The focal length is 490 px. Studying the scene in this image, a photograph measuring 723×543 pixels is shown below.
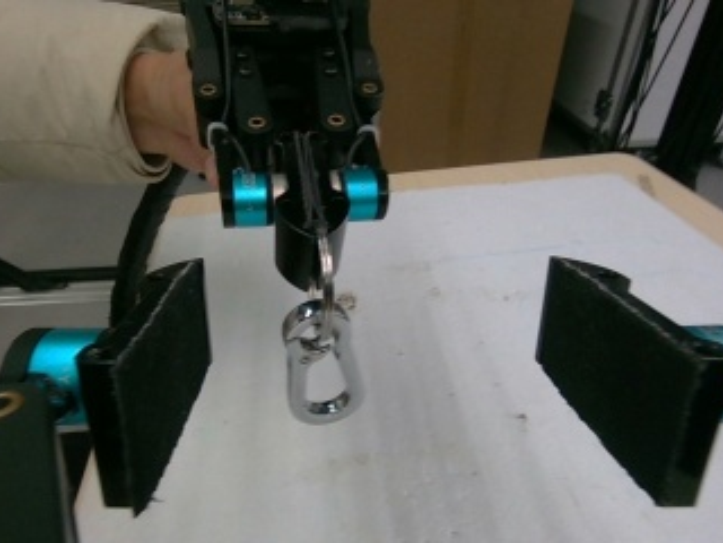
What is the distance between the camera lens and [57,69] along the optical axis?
0.804ft

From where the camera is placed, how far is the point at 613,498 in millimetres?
266

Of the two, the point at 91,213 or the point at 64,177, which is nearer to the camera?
the point at 64,177

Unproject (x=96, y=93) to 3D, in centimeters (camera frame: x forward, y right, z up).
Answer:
(24.3, -13.8, 9.2)

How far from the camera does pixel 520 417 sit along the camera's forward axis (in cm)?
30.7

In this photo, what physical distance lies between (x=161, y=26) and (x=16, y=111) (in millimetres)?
94

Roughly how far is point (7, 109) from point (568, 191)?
1.661 feet

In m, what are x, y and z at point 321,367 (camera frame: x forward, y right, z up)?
(0.338, -0.028, -0.066)

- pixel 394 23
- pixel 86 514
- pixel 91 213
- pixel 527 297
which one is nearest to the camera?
pixel 86 514

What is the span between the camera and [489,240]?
18.39 inches

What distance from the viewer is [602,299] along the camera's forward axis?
8.7 centimetres

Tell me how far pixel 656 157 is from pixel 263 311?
1318 mm

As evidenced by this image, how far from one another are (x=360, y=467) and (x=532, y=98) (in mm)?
1906

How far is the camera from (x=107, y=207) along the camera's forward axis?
189.7 cm

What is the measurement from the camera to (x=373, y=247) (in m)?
0.46

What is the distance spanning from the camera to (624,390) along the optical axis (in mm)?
81

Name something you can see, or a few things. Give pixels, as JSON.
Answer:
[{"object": "silver carabiner clip", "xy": [321, 367]}]

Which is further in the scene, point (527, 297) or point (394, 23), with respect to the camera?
point (394, 23)
